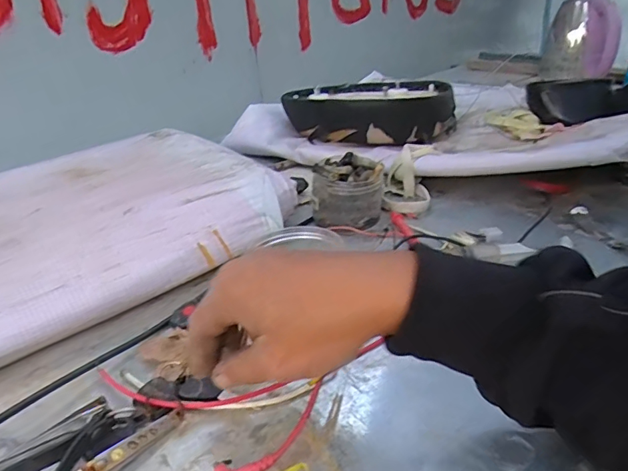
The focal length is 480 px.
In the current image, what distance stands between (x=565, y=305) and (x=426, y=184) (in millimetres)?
445

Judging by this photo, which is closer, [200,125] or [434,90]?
[434,90]

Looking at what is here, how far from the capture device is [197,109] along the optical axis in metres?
1.044

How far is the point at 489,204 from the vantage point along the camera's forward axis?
0.621 metres

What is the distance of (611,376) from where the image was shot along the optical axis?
23.7cm

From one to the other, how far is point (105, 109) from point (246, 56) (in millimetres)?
352

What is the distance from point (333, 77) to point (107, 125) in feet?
1.916

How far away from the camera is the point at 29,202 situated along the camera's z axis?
52.0 cm

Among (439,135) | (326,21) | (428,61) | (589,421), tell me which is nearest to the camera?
(589,421)

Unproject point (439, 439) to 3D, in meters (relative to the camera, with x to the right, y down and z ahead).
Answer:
(0.082, 0.134, 0.313)

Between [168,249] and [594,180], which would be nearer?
[168,249]

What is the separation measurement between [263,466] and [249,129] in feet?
2.031

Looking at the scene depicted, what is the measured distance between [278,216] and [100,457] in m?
0.294

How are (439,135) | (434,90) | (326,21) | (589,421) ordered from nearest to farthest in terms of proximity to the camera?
(589,421) → (439,135) → (434,90) → (326,21)

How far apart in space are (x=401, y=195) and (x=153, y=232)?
0.329m

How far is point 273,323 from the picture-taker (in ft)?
0.864

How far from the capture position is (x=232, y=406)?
0.343 m

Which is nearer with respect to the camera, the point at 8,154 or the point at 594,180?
the point at 594,180

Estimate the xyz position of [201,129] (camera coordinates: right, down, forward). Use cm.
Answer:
(-24.7, -23.4, 106.6)

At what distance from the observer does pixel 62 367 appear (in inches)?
15.68

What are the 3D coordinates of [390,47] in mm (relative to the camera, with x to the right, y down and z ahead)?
(226, -554, 1409)

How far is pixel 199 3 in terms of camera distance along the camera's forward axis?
99.5 cm

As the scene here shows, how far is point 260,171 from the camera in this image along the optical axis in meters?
0.562
